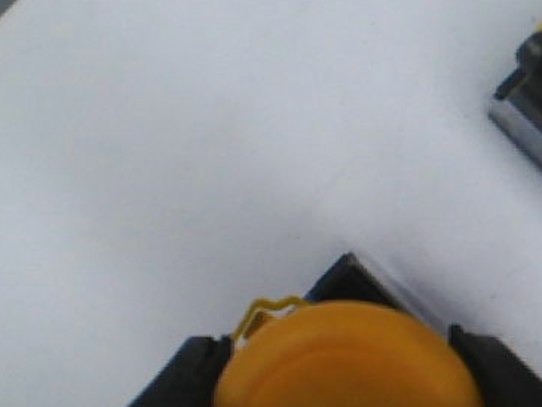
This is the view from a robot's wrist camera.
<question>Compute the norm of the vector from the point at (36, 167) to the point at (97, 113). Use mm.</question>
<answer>20 mm</answer>
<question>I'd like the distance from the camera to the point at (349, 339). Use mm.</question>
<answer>98 mm</answer>
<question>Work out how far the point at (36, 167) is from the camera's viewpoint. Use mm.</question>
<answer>187 mm</answer>
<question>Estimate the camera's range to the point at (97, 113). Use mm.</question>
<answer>185 mm</answer>
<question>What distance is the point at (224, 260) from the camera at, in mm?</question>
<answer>179 mm</answer>
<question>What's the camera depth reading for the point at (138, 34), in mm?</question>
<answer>184 mm</answer>
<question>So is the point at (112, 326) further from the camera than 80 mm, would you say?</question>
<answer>yes</answer>
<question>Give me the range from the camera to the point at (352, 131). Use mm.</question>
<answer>176 mm</answer>
